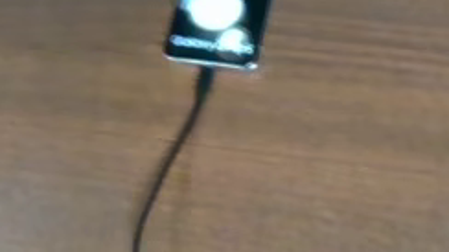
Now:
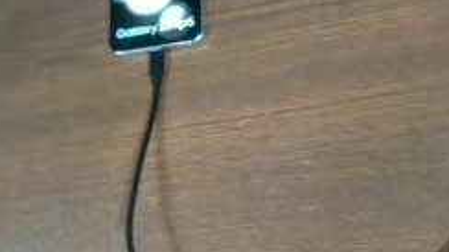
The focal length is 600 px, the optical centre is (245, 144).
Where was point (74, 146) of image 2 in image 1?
[102, 135]
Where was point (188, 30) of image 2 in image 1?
[245, 56]
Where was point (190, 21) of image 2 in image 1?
[249, 48]
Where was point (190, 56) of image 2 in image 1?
[239, 81]
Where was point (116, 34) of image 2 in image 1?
[173, 39]
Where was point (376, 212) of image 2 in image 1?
out of view
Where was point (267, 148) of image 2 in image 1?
[292, 189]
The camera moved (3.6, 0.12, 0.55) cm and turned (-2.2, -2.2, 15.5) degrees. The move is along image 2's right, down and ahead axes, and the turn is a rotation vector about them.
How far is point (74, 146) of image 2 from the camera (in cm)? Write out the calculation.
Match in image 1: (102, 135)
Lens distortion: small
Corrected for the turn = (102, 135) rotated by (2.2, 2.2, -15.5) degrees = (126, 148)
Disparity in x = 126 - 74 = 52 px
Pixels from centre = 126 - 245 = -119 px
Depth = (focal length * move right - pixels from centre * move ahead) / disparity = (600 * 3.6 - (-119) * 0.55) / 52 = (2160 - (-65.45)) / 52 = 2225.45 / 52 = 42.8 cm
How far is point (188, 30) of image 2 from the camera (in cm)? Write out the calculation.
Match in image 1: (245, 56)
Lens distortion: small
Corrected for the turn = (245, 56) rotated by (2.2, 2.2, -15.5) degrees = (241, 33)
Disparity in x = 241 - 188 = 53 px
Pixels from centre = 241 - 245 = -4 px
Depth = (focal length * move right - pixels from centre * move ahead) / disparity = (600 * 3.6 - (-4) * 0.55) / 53 = (2160 - (-2.2)) / 53 = 2162.2 / 53 = 40.8 cm
